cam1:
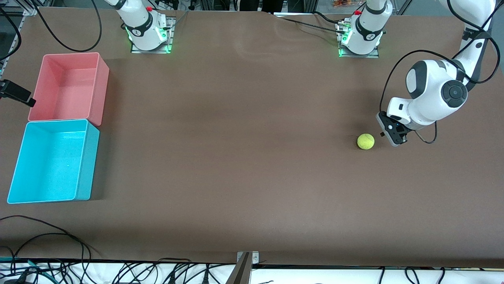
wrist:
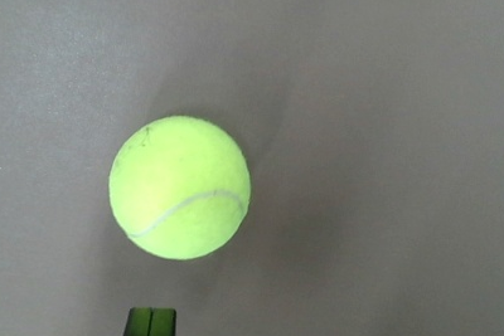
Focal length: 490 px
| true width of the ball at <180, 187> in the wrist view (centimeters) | 6 |
